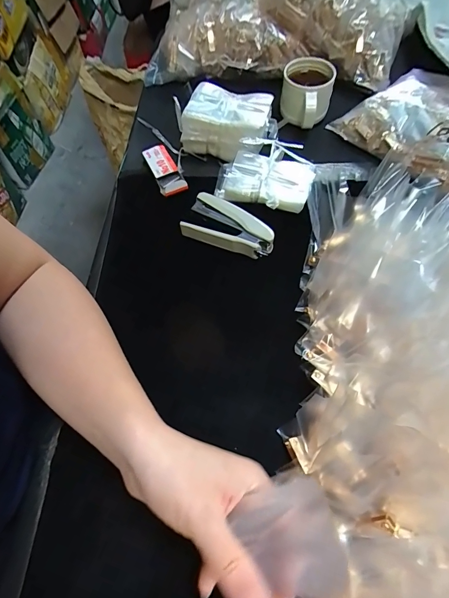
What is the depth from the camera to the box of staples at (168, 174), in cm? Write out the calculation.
Edges: (153, 146), (176, 194)
Physical size across the line of sight ≈ 6.5 cm
Apparent size = √((176 - 153)² + (194 - 146)²) = 53 px
Focal length ≈ 350 px
Depth = focal length · physical size / apparent size = 350 · 6.5 / 53 = 42.9 cm
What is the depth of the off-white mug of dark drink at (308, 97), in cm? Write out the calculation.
Edges: (309, 56), (309, 129)
Physical size across the line of sight ≈ 9.5 cm
Apparent size = 129 - 56 = 73 px
Depth = focal length · physical size / apparent size = 350 · 9.5 / 73 = 45.5 cm
